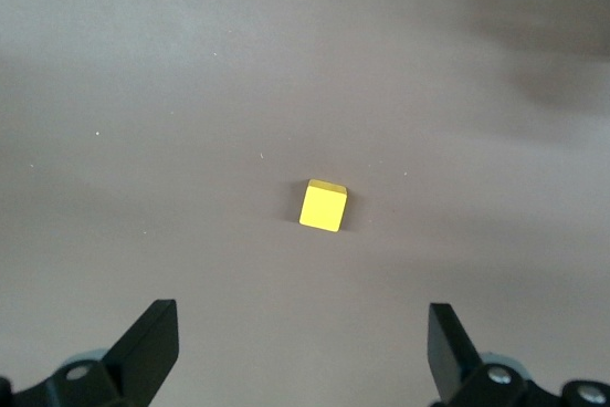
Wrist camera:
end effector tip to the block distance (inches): 14.5
